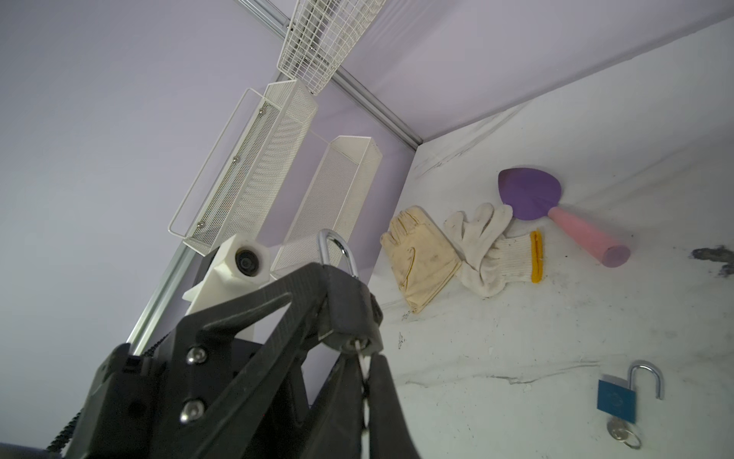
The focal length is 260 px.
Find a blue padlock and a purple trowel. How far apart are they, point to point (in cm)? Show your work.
Blue padlock: at (615, 397), depth ≈ 23.1 cm
Purple trowel: at (528, 187), depth ≈ 39.0 cm
Difference in the image plane ≈ 19.9 cm
Depth difference = 39.0 - 23.1 = 15.9 cm
Distance = √(difference in the image plane² + depth difference²) = √(19.9² + 15.9²) = 25.5 cm
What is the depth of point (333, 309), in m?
0.095
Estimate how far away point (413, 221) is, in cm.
59.2
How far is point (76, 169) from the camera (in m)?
0.437
